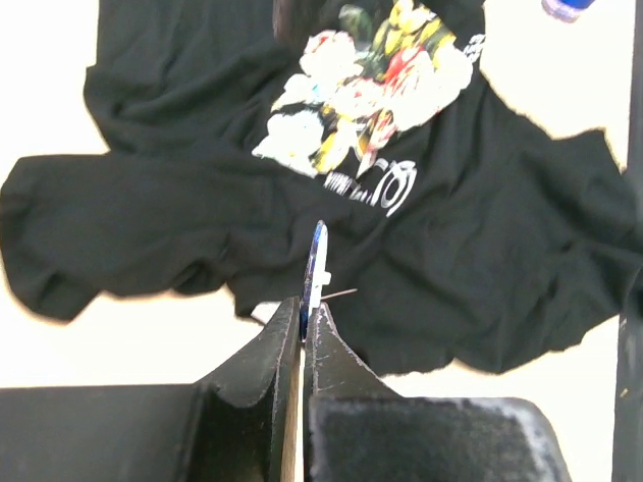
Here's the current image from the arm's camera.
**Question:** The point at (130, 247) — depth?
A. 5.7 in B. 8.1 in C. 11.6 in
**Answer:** C

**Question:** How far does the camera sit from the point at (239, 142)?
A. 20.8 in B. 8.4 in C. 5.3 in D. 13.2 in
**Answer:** D

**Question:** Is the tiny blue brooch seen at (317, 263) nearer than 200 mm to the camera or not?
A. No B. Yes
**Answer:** B

